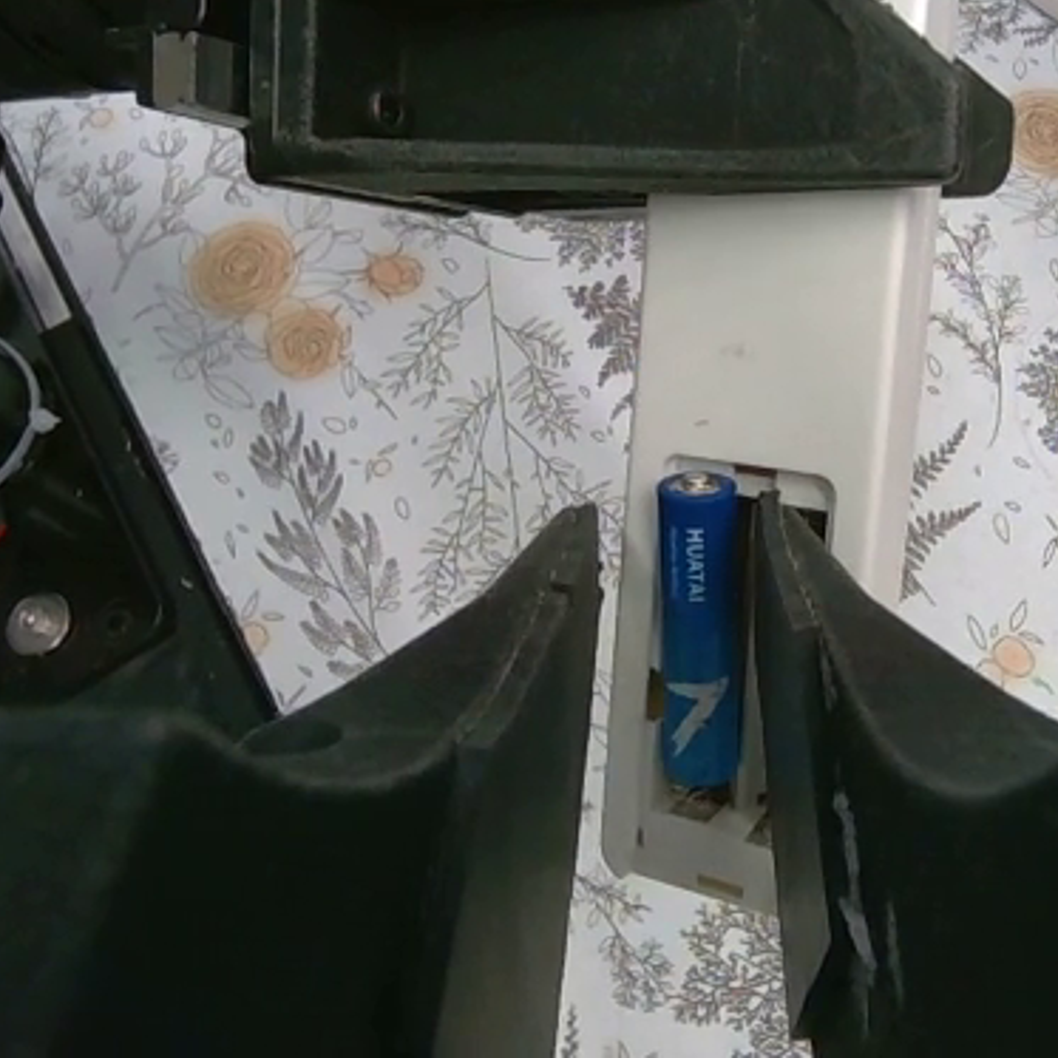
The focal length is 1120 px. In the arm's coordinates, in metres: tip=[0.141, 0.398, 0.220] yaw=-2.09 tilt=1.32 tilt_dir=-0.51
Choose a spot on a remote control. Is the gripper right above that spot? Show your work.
Remote control: at (798, 310)
Where the gripper would land: (677, 533)
Error right in the image ≈ 0.016 m
Error up in the image ≈ 0.022 m
Image right, in the arm's axes = (cos(yaw), sin(yaw)) = (cos(-2.09), sin(-2.09)) = (-0.496, -0.868)
Image up, in the arm's axes = (-sin(yaw), cos(yaw)) = (0.868, -0.496)
Move = error right × image right + error up × image up = 0.016 × (-0.496, -0.868) + 0.022 × (0.868, -0.496) = (0.011, -0.025) m
Goal = tip + move = (0.141, 0.398) + (0.011, -0.025) = (0.152, 0.373) m
Distance to move = √(0.011² + (-0.025)²) = 0.027 m
Lined up (within 0.02 m)? 0.027 ≥ 0.02, so no
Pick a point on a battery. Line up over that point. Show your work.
Battery: at (699, 622)
Where the gripper would land: (677, 533)
Error right in the image ≈ 0.003 m
Error up in the image ≈ -0.012 m
Image right, in the arm's axes = (cos(yaw), sin(yaw)) = (cos(-2.09), sin(-2.09)) = (-0.496, -0.868)
Image up, in the arm's axes = (-sin(yaw), cos(yaw)) = (0.868, -0.496)
Move = error right × image right + error up × image up = 0.003 × (-0.496, -0.868) + (-0.012) × (0.868, -0.496) = (-0.012, 0.003) m
Goal = tip + move = (0.141, 0.398) + (-0.012, 0.003) = (0.129, 0.401) m
Distance to move = √((-0.012)² + 0.003²) = 0.012 m
Lined up before moving (within 0.02 m)? 0.012 < 0.02, so yes
